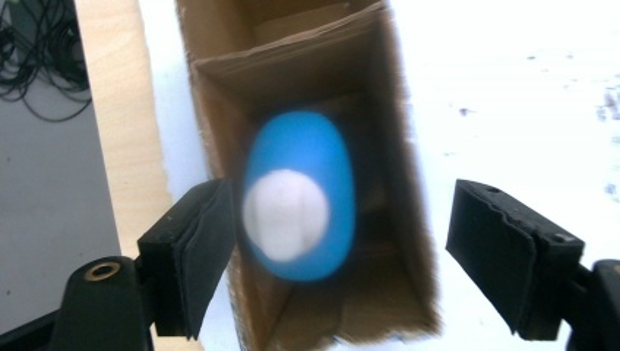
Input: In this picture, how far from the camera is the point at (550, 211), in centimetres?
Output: The camera is separated from the point at (550, 211) by 28.6 cm.
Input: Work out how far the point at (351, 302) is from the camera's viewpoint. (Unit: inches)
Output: Looking through the camera, the point at (351, 302) is about 7.3 in away.
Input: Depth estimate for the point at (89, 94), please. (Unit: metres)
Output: In this image, the depth of the point at (89, 94) is roughly 1.063 m.
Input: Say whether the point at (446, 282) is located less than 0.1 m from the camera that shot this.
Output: no
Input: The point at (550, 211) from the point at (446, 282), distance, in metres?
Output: The point at (446, 282) lies at a distance from the point at (550, 211) of about 0.114 m.
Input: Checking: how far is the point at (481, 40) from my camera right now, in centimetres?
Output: The point at (481, 40) is at a depth of 29.2 cm.
